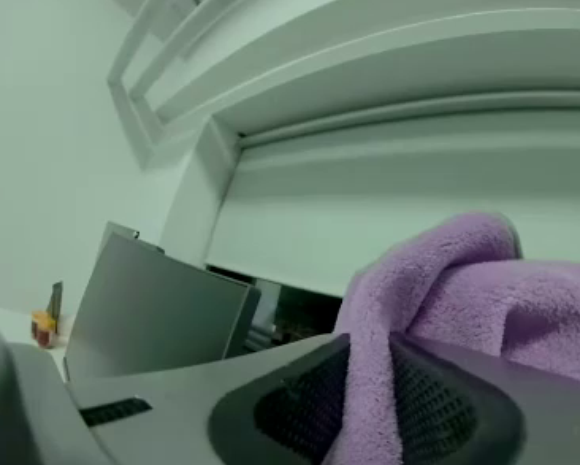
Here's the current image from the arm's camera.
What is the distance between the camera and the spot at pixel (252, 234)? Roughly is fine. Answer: 38 inches
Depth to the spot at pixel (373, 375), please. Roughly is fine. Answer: 4 inches
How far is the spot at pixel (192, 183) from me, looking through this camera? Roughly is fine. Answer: 43 inches
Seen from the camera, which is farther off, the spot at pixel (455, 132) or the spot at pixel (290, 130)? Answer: The spot at pixel (290, 130)
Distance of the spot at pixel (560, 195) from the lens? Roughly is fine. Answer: 12 inches
